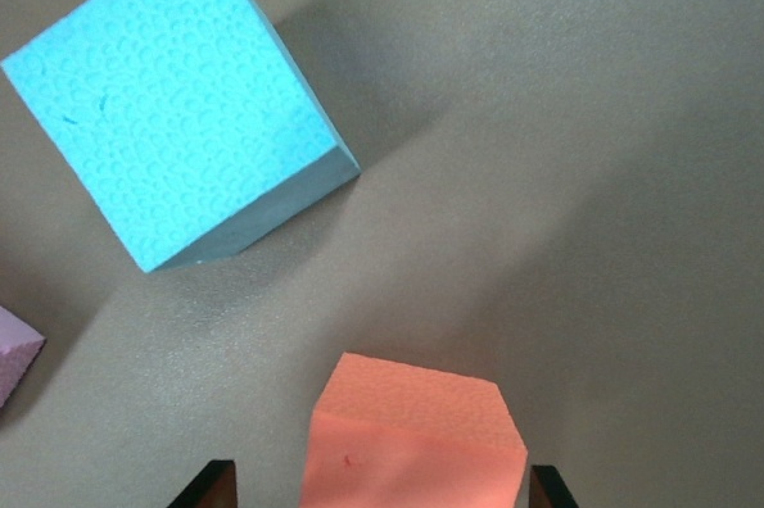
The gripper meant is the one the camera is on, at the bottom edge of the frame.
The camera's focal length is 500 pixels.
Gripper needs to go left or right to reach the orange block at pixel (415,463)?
Pretty sure it's right.

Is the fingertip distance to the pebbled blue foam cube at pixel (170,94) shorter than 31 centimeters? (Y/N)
Y.

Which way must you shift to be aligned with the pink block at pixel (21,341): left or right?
The pink block at pixel (21,341)? left.

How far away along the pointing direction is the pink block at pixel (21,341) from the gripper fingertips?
The pink block at pixel (21,341) is 0.018 meters ahead.

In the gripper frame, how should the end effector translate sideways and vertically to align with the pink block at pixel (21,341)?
The sideways and vertical offset from the gripper's axis to the pink block at pixel (21,341) is 0.132 meters to the left and 0.046 meters up.

